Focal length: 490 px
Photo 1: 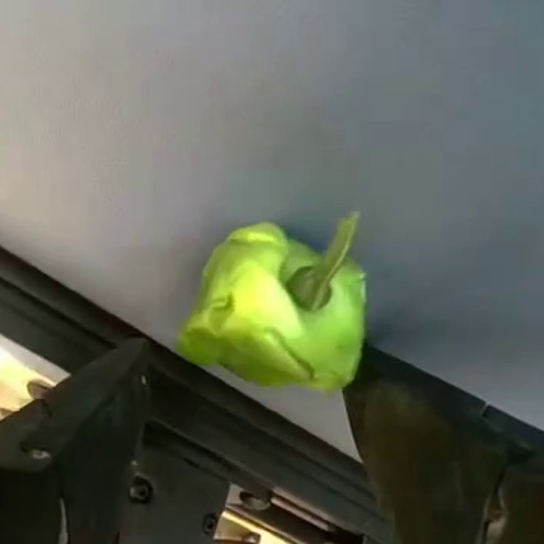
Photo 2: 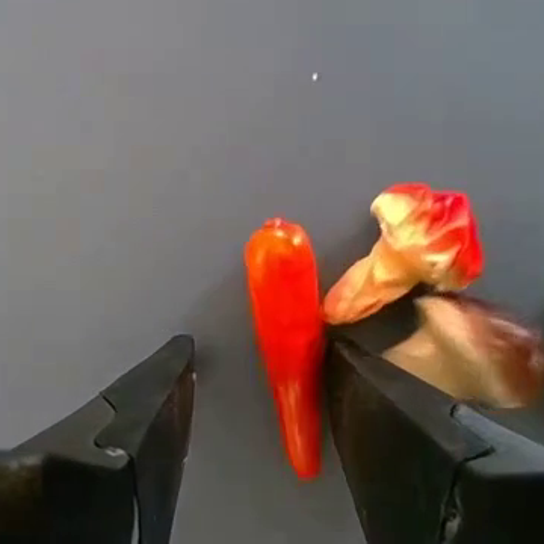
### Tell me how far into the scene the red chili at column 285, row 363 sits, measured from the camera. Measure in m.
0.098

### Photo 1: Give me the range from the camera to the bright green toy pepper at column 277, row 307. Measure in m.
0.083

